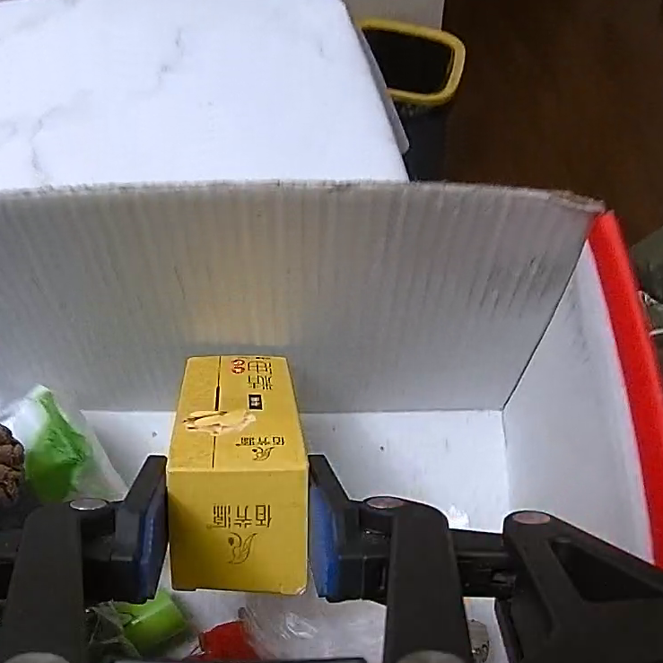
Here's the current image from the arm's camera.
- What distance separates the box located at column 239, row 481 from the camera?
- 0.124 m
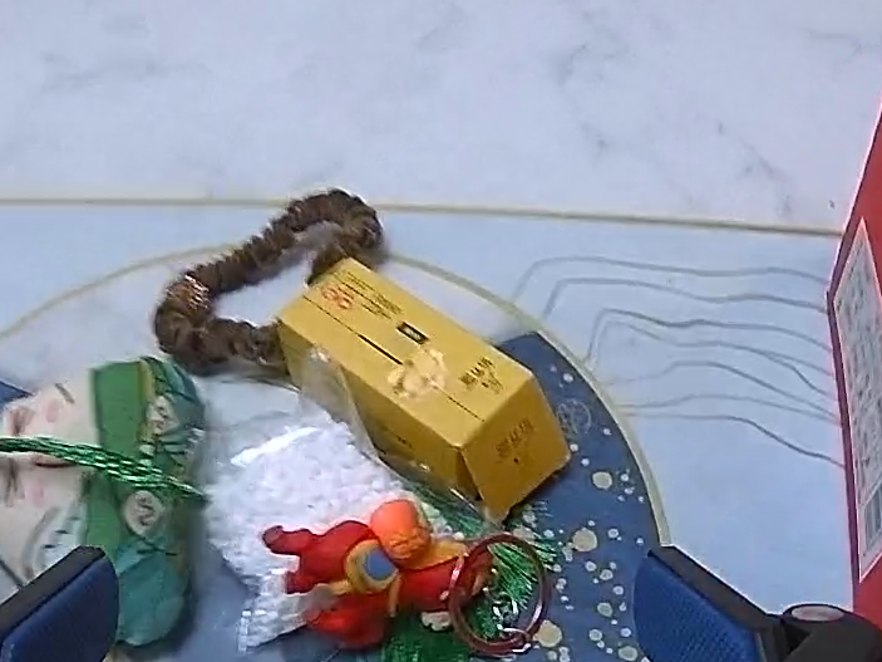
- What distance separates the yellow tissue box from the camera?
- 0.239 m
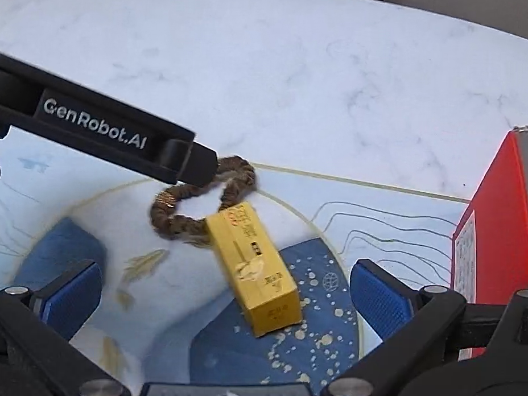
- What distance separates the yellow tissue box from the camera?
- 0.235 m
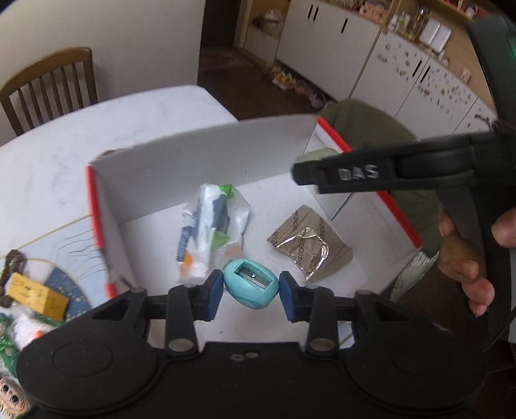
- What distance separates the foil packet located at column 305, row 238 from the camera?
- 0.263 m
